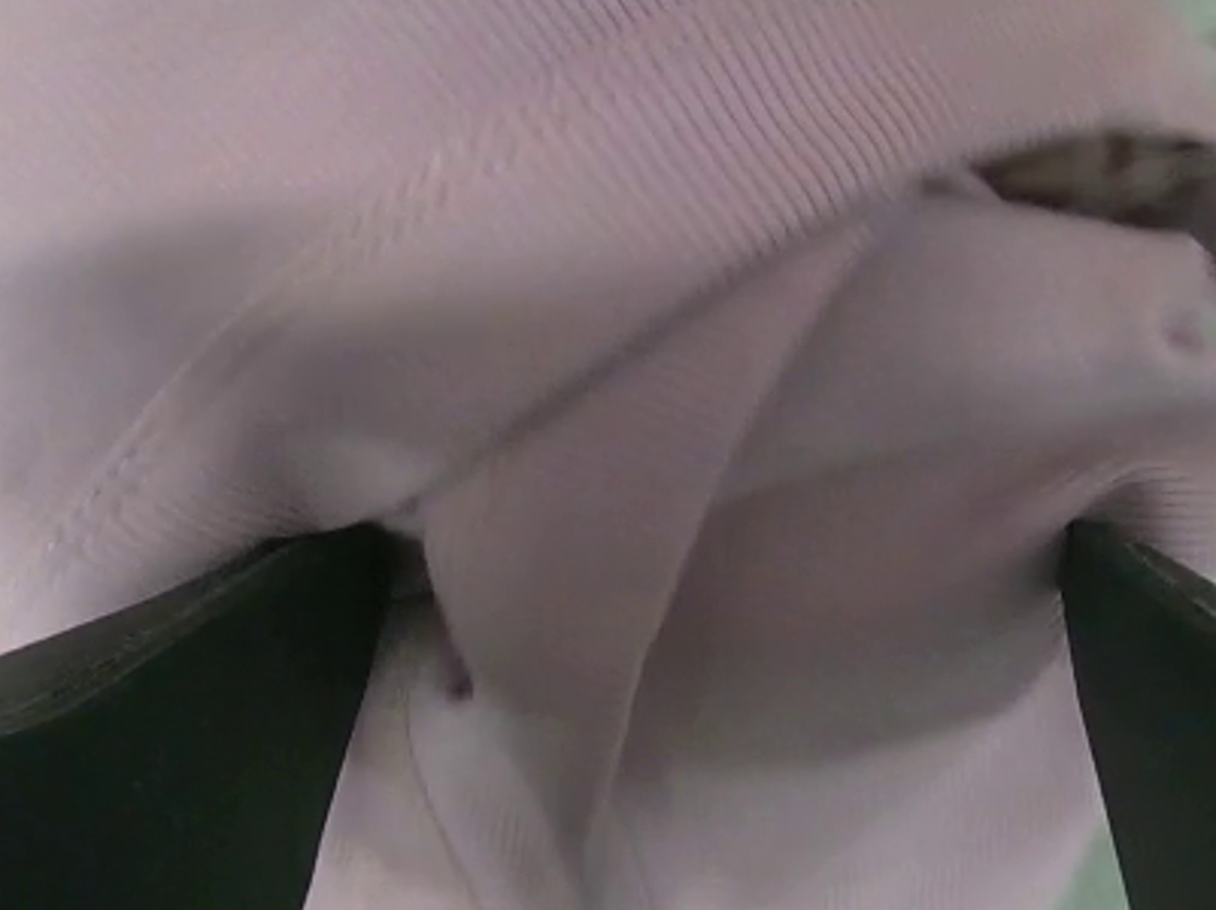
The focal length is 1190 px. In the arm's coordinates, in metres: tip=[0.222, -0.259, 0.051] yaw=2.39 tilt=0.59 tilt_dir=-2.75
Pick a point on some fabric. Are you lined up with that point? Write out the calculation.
Fabric: pixel (474, 116)
Spot straight below the gripper: (722, 546)
Offset right in the picture: about -0.026 m
Offset up in the picture: about 0.055 m
Picture right, in the arm's axes = (cos(yaw), sin(yaw)) = (cos(2.39), sin(2.39)) = (-0.731, 0.683)
Picture up, in the arm's axes = (-sin(yaw), cos(yaw)) = (-0.683, -0.731)
Move = offset right * picture right + offset up * picture up = -0.026 * (-0.731, 0.683) + 0.055 * (-0.683, -0.731) = (-0.019, -0.058) m
New position = tip + move = (0.222, -0.259) + (-0.019, -0.058) = (0.203, -0.317) m
Distance to move = sqrt((-0.019)^2 + (-0.058)^2) = 0.061 m
Lined up (within 0.02 m)? 0.061 >= 0.02, so no
